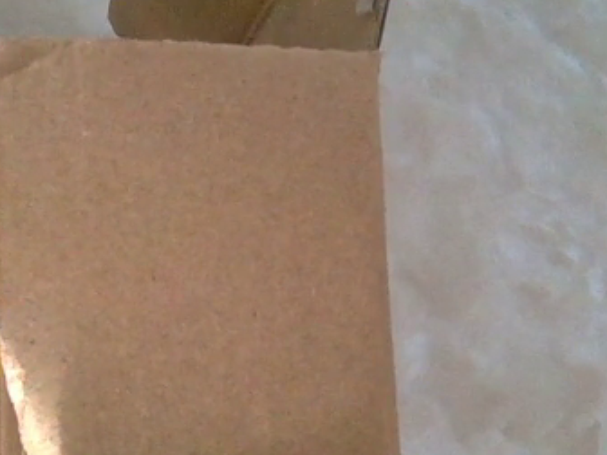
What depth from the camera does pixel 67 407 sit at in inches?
2.69

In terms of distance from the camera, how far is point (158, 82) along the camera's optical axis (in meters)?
0.08

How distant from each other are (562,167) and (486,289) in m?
0.06

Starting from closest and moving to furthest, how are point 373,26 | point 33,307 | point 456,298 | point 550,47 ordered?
1. point 33,307
2. point 373,26
3. point 456,298
4. point 550,47

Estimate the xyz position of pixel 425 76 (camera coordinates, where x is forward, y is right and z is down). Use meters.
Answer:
(0.283, 0.046, -0.057)

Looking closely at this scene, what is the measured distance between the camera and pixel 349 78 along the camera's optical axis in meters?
0.08

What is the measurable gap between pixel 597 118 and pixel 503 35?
0.169ft

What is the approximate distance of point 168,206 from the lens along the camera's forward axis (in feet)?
0.24

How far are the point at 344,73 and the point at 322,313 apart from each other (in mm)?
27

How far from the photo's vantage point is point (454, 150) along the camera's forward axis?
0.28 meters

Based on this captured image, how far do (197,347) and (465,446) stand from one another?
19.7 cm

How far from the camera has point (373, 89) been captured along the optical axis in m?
0.08

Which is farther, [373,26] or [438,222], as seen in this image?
[438,222]

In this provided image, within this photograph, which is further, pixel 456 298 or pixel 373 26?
pixel 456 298

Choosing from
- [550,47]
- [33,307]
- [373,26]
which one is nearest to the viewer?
[33,307]

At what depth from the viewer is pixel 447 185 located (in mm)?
272

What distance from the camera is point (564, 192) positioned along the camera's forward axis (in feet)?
0.94

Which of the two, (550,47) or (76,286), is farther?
(550,47)

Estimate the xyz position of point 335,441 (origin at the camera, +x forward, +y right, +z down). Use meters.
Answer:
(0.073, 0.003, 0.022)

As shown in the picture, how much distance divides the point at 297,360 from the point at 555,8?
0.28 metres

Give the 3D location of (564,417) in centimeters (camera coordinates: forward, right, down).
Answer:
(26.0, 9.5, 7.0)

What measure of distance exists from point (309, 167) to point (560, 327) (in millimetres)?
219

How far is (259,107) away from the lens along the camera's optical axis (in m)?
0.08
